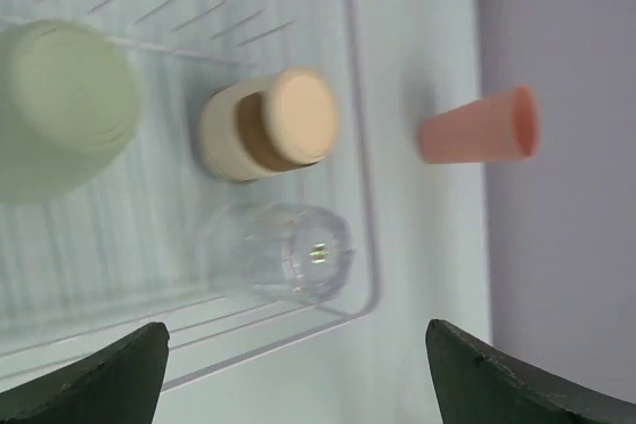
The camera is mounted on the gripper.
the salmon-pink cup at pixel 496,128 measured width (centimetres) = 7.1
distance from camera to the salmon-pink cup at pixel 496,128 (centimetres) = 50.8
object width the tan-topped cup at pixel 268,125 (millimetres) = 65
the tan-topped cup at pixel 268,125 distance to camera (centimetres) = 28.9
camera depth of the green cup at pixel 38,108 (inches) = 6.7
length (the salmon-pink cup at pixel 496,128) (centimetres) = 14.4
